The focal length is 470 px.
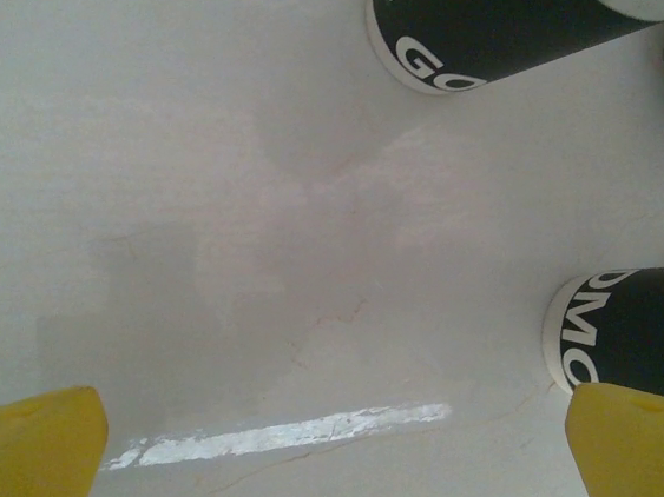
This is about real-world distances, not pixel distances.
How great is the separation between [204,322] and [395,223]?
84mm

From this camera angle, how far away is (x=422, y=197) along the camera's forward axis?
0.639ft

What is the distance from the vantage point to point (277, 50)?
0.173m

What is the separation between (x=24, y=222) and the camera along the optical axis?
0.143m

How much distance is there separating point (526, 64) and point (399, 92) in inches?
2.14

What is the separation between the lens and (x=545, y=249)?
218mm

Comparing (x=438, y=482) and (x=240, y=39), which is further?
(x=438, y=482)

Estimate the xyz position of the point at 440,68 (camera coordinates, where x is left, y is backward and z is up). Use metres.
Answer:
(-0.040, -0.168, 0.066)

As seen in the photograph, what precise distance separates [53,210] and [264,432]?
0.105 metres

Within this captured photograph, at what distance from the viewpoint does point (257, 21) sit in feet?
0.559

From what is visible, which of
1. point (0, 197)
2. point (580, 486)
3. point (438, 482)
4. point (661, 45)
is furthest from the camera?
point (661, 45)

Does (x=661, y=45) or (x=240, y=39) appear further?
(x=661, y=45)

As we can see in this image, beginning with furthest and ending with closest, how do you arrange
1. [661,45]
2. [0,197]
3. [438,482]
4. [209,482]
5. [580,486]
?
[661,45] → [580,486] → [438,482] → [209,482] → [0,197]

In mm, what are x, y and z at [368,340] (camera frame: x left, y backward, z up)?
(-15, -185, -37)

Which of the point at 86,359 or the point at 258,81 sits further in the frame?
the point at 258,81

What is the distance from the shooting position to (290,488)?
0.174 metres

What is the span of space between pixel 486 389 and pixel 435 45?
0.144m

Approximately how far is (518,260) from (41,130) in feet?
0.640

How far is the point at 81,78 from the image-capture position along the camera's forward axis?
5.88 inches

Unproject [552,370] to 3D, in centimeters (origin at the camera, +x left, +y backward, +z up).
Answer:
(-10.2, -21.6, -5.6)

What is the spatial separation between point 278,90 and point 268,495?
0.150 m

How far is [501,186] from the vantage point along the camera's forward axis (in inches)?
8.26

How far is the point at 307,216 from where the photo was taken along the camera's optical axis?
0.580ft
